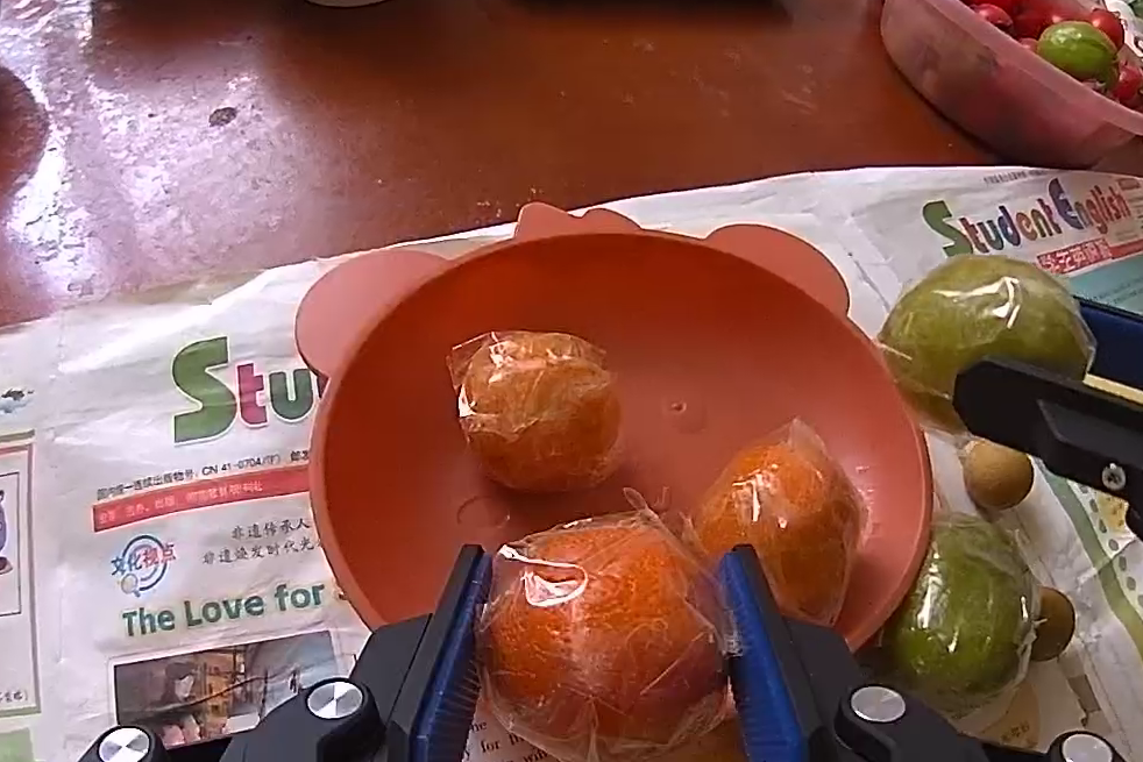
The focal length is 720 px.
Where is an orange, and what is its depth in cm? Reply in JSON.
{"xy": [780, 497], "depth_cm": 15.1}
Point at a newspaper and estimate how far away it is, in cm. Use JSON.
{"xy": [18, 518], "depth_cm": 14.6}
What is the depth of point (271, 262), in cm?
21.1
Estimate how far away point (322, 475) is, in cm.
14.7
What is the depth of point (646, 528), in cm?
11.0
